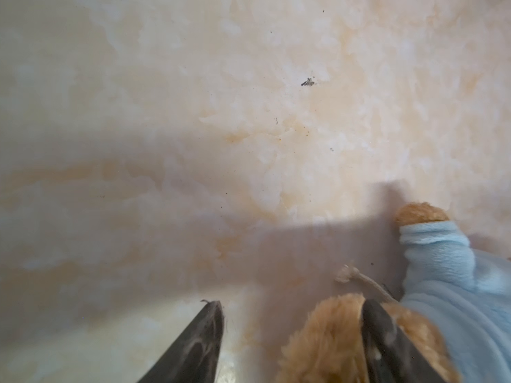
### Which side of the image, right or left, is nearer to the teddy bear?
Right

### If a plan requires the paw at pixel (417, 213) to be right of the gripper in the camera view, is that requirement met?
Yes

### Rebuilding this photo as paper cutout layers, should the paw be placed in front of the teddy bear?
No

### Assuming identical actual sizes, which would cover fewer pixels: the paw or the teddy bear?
The paw

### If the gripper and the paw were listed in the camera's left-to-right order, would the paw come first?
No

